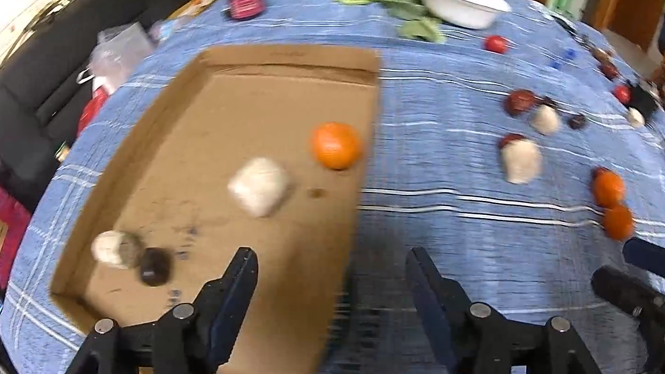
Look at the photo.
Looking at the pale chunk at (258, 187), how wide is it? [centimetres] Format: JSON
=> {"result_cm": 3.9}
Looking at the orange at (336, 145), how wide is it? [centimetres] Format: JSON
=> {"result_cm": 3.8}
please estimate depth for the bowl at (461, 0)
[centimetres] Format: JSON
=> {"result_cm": 31.5}
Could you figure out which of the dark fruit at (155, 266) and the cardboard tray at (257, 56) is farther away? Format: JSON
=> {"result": "cardboard tray"}
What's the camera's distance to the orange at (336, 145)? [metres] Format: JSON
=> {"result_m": 0.203}
